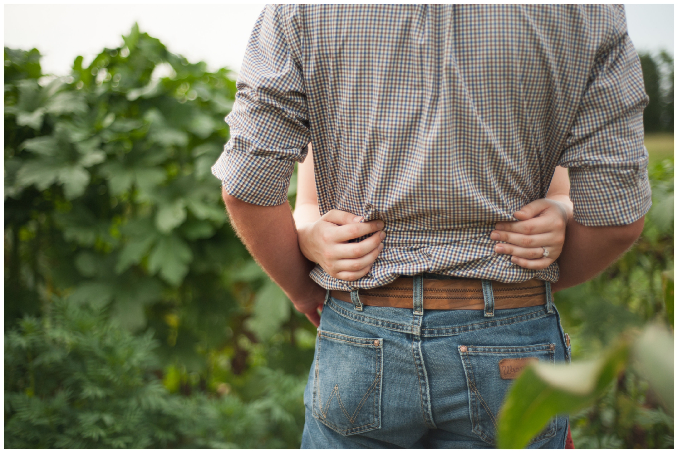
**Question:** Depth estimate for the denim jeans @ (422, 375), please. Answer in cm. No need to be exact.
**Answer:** 86 cm

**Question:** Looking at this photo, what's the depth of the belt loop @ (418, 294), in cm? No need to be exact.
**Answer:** 86 cm

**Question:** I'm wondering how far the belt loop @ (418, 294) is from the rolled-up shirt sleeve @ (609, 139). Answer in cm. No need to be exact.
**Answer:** 33 cm

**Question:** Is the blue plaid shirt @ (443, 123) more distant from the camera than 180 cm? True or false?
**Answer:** false

